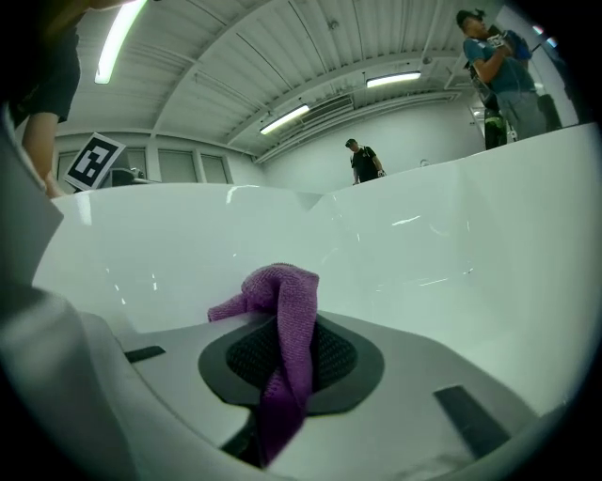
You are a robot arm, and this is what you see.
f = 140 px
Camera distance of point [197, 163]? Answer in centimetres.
About 238.2cm.
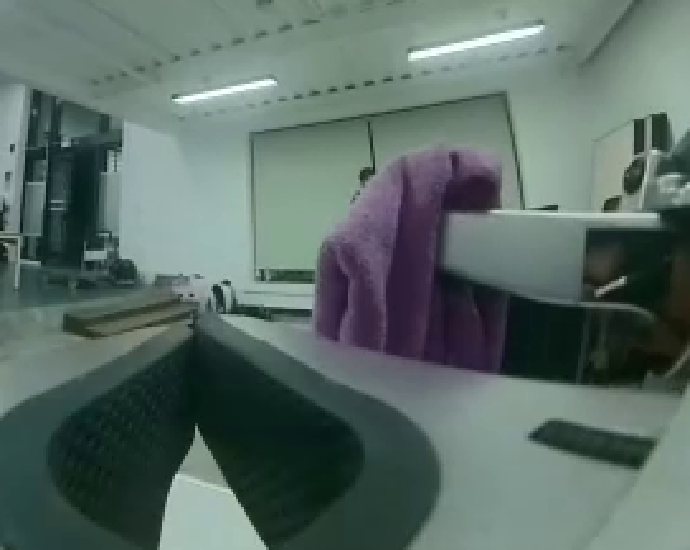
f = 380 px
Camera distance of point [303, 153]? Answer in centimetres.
About 494.1cm.
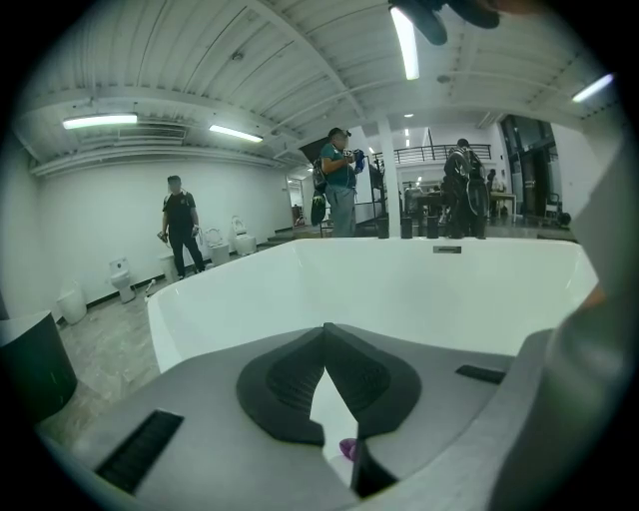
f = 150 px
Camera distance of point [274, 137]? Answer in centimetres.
About 291.1cm.
